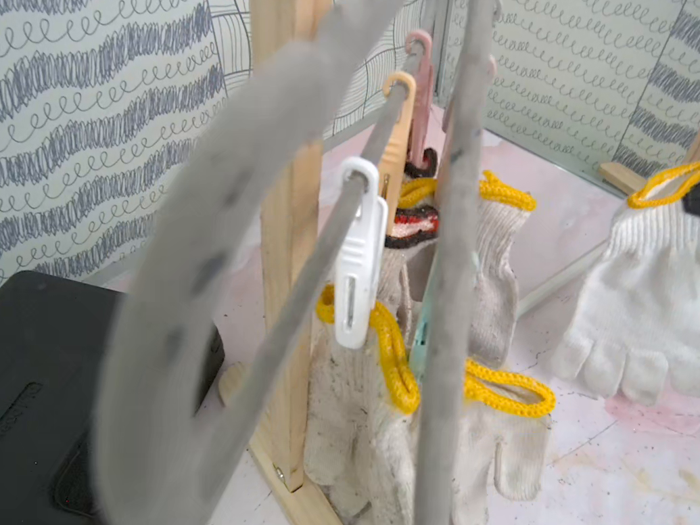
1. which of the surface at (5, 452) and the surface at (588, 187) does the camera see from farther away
surface at (588, 187)
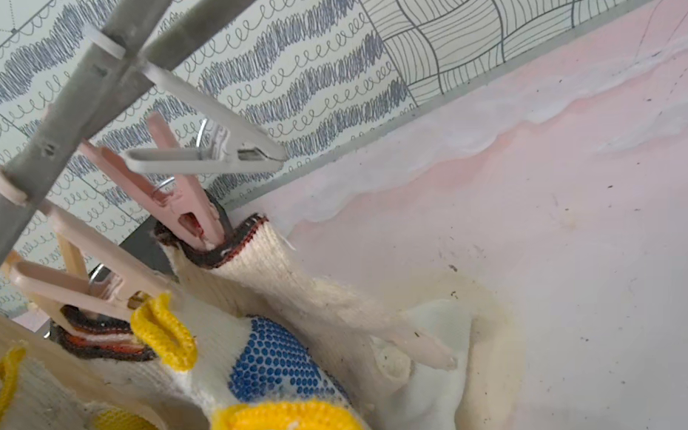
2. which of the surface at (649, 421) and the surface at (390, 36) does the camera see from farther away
surface at (390, 36)
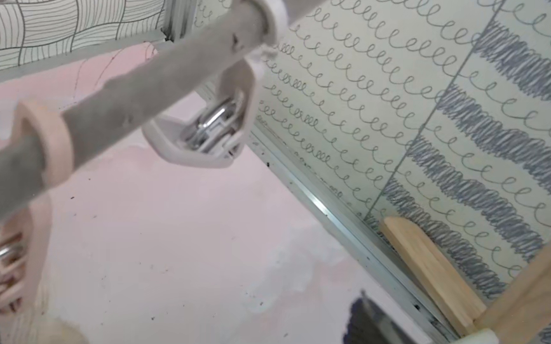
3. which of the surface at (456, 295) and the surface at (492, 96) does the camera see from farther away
surface at (456, 295)
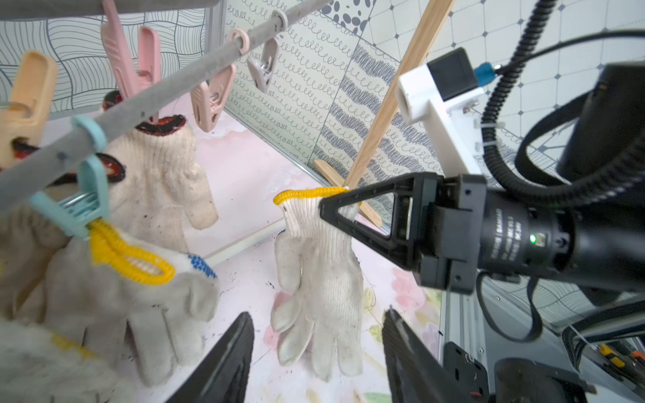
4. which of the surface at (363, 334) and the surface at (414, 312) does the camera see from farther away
surface at (414, 312)
